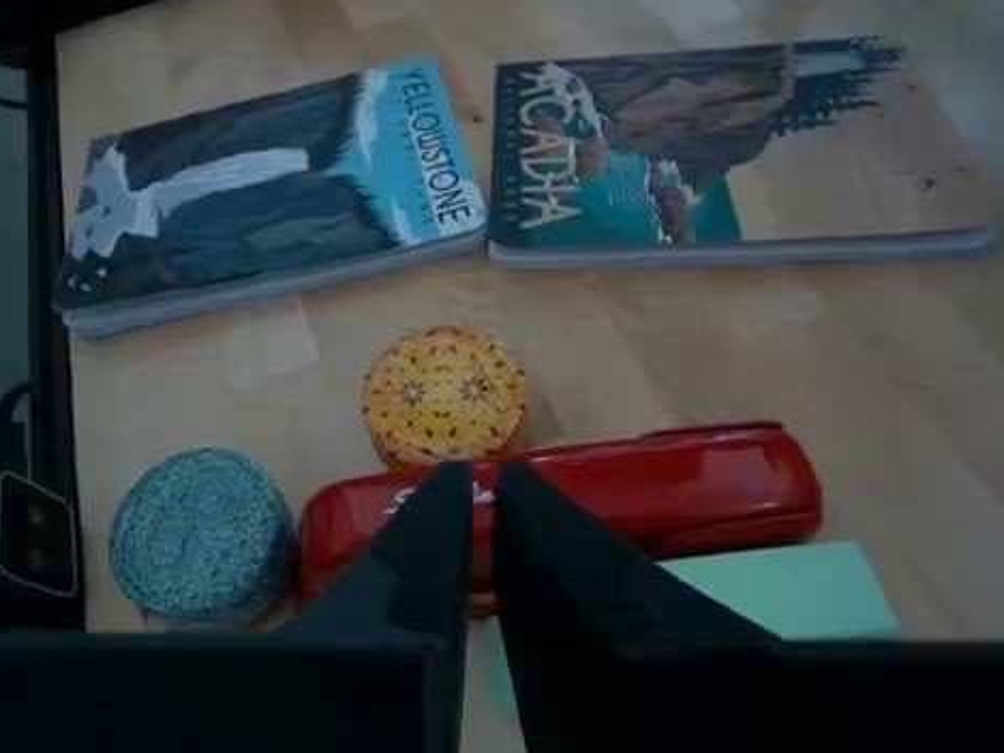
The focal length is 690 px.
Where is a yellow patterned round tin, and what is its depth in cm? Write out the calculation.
Pixel: (444, 392)
Opposite edges: (363, 404), (525, 383)
Size in the image = sqrt((525 - 363)**2 + (404 - 383)**2) = 163 px
Actual size ~ 6.1 cm
Distance = focal length * actual size / size in the image = 690 * 6.1 / 163 = 25.8 cm
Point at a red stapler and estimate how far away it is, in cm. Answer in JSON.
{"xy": [707, 488], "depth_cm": 22.3}
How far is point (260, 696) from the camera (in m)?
0.035
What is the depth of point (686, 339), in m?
0.305
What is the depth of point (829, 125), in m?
0.356
